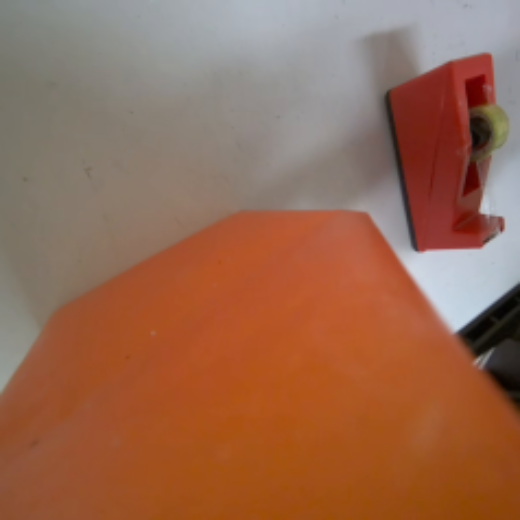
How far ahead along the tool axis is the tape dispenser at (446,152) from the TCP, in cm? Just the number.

19.4

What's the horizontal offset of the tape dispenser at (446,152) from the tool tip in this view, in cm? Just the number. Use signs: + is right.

+12.8

